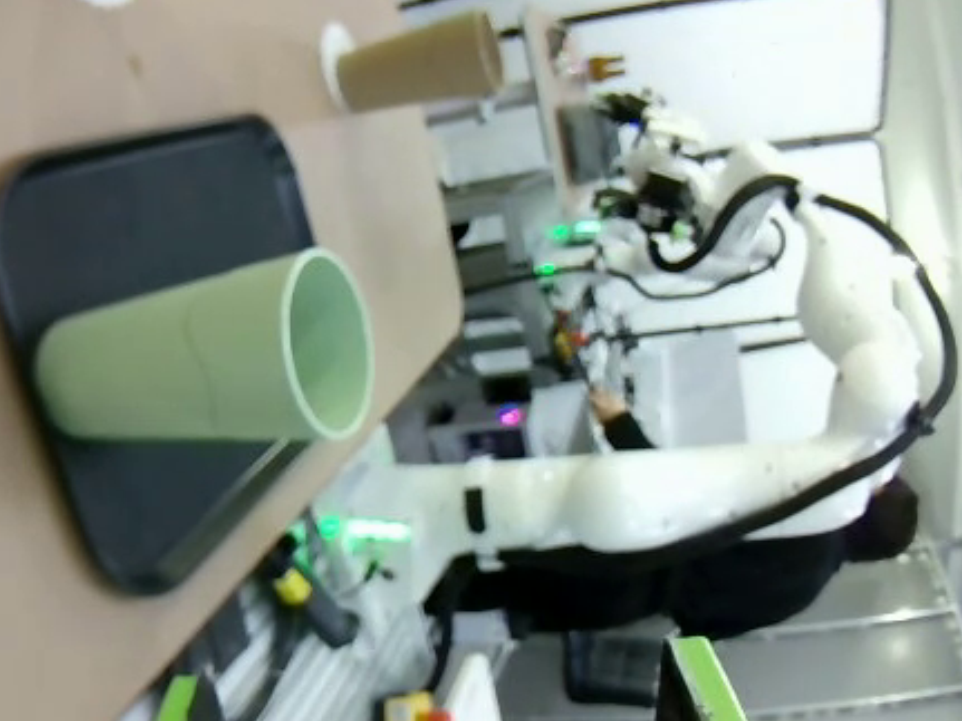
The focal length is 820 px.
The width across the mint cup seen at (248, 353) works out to 7.3 cm.
